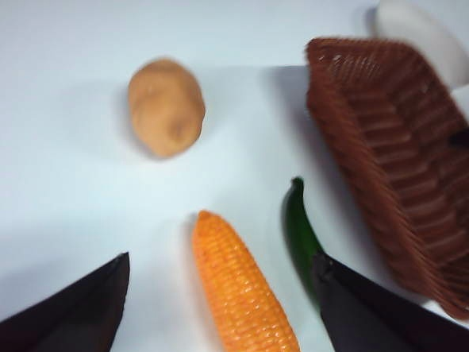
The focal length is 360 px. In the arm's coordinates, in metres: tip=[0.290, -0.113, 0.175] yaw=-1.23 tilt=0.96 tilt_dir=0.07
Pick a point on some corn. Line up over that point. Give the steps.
Corn: at (244, 301)
Spot straight below the gripper: (143, 338)
Offset right in the picture ≈ 0.053 m
Offset up in the picture ≈ 0.016 m
Picture right, in the arm's axes = (cos(yaw), sin(yaw)) = (cos(-1.23), sin(-1.23)) = (0.334, -0.942)
Picture up, in the arm's axes = (-sin(yaw), cos(yaw)) = (0.942, 0.334)
Move = offset right × picture right + offset up × picture up = 0.053 × (0.334, -0.942) + 0.016 × (0.942, 0.334) = (0.033, -0.045) m
Target = tip + move = (0.290, -0.113) + (0.033, -0.045) = (0.323, -0.158) m
Distance to move = √(0.033² + (-0.045)²) = 0.056 m
Lined up before the move (within 0.02 m)? 0.056 ≥ 0.02, so no
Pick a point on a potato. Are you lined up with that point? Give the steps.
Potato: at (167, 106)
Spot straight below the gripper: (143, 338)
Offset right in the picture ≈ -0.012 m (measured parallel to the ground, though from here the point appears right of the landing spot)
Offset up in the picture ≈ 0.159 m
Picture right, in the arm's axes = (cos(yaw), sin(yaw)) = (cos(-1.23), sin(-1.23)) = (0.334, -0.942)
Picture up, in the arm's axes = (-sin(yaw), cos(yaw)) = (0.942, 0.334)
Move = offset right × picture right + offset up × picture up = -0.012 × (0.334, -0.942) + 0.159 × (0.942, 0.334) = (0.146, 0.064) m
Target = tip + move = (0.290, -0.113) + (0.146, 0.064) = (0.436, -0.049) m
Distance to move = √(0.146² + 0.064²) = 0.159 m
Lined up (within 0.02 m)? 0.159 ≥ 0.02, so no
